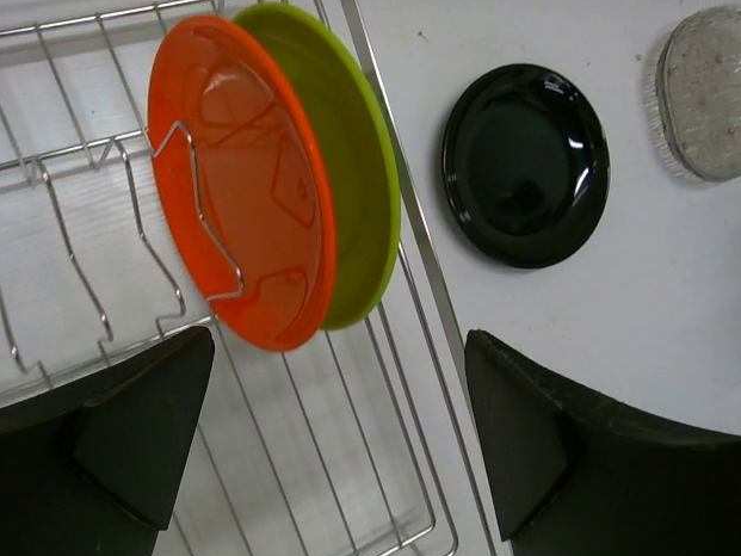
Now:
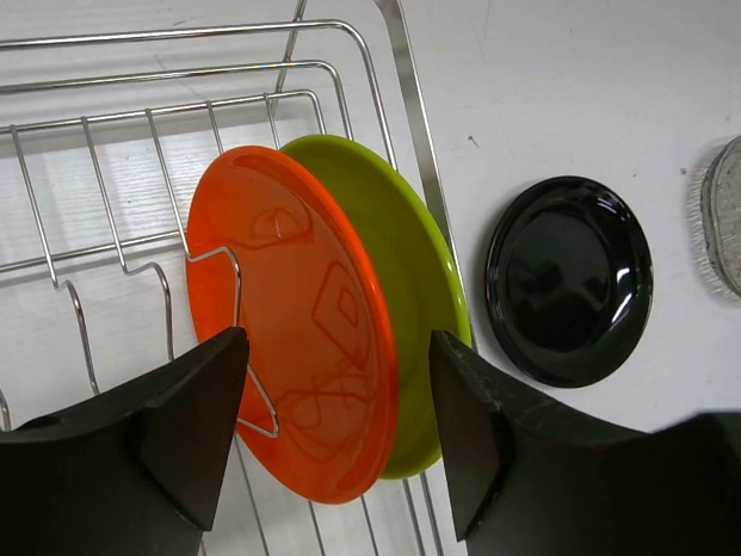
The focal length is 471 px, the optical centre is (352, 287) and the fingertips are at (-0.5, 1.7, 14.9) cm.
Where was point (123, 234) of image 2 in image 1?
[89, 138]
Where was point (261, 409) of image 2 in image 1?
[228, 274]
